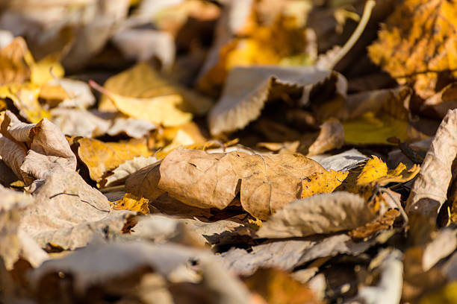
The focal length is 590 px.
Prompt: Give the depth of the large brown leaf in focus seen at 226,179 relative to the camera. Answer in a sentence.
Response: It's roughly 0.239 m from the lens.

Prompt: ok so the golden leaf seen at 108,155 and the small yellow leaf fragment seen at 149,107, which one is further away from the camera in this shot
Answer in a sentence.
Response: The small yellow leaf fragment, it's more distant.

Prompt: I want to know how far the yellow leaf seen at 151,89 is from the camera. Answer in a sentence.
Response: It's roughly 0.346 m from the lens.

